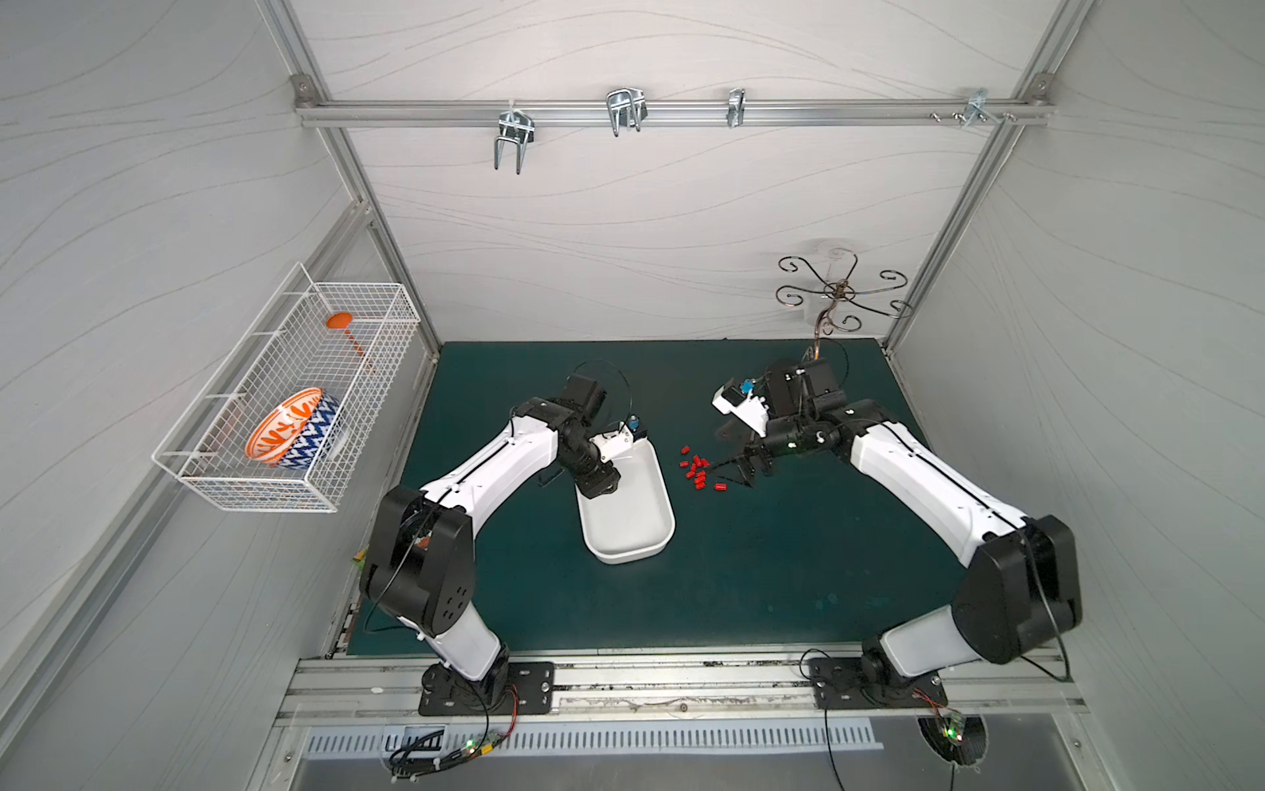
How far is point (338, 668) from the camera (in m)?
0.783
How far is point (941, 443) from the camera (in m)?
1.092
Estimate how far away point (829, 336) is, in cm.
95.3
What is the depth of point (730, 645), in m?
0.819
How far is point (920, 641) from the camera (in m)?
0.589
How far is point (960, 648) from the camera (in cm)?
52.0
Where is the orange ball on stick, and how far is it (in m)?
(339, 321), 0.812 m
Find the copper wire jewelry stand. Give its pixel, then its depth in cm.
(840, 296), 87.9 cm
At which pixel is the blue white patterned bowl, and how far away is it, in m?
(315, 441), 0.597 m
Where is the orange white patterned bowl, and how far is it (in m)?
(294, 436), 0.583 m
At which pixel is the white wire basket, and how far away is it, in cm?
(286, 423), 66.2 cm
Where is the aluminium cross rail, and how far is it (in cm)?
(309, 111), 77.9 cm
